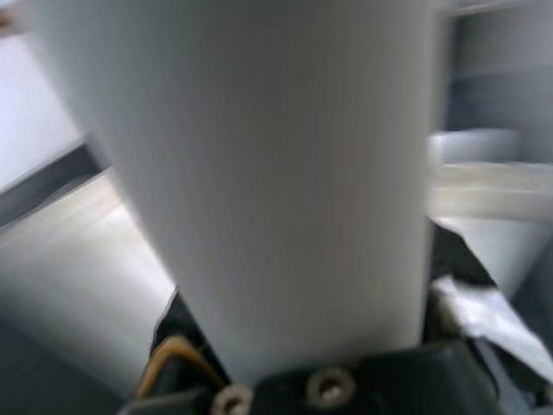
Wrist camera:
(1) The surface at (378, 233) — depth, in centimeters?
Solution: 6.1 cm
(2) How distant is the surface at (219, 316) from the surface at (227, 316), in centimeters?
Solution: 0.2 cm
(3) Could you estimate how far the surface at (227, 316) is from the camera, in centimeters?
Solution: 6.9 cm
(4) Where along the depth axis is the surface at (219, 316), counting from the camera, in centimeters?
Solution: 7.0 cm
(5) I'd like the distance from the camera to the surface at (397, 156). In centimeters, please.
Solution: 5.6 cm
